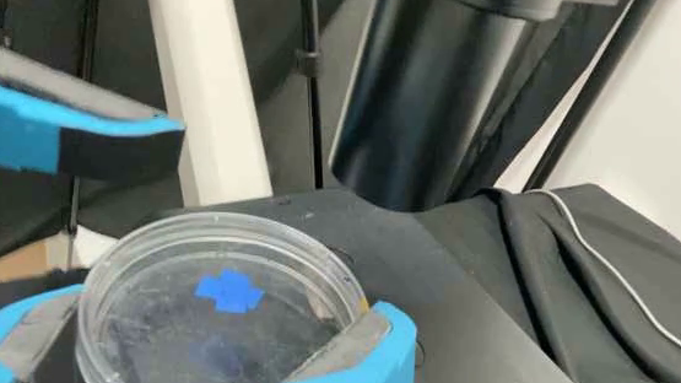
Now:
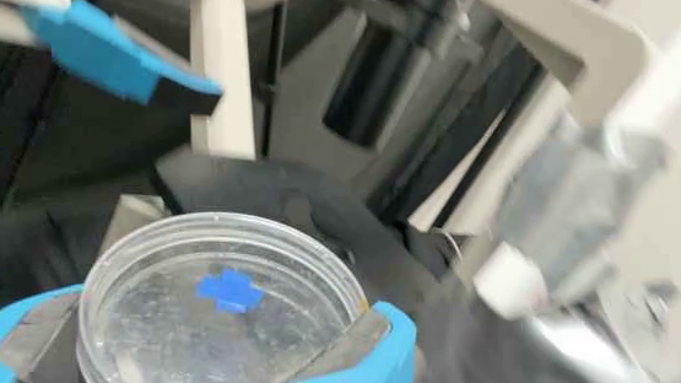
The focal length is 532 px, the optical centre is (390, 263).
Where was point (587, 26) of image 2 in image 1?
out of view
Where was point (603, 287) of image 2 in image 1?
out of view
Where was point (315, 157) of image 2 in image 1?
hidden
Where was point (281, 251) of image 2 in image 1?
moved
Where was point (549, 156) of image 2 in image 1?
out of view
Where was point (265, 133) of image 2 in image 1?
[312, 116]
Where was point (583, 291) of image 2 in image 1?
out of view
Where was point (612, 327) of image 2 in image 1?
out of view
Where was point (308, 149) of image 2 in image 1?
hidden
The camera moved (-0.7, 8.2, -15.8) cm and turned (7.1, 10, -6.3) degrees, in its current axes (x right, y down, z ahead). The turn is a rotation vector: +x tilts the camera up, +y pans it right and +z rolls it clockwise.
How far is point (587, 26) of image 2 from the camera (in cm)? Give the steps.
In image 1: out of view, so can't triangulate
Depth ≈ 23.5 cm
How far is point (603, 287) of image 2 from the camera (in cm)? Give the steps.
In image 1: out of view, so can't triangulate
Depth ≈ 29.6 cm
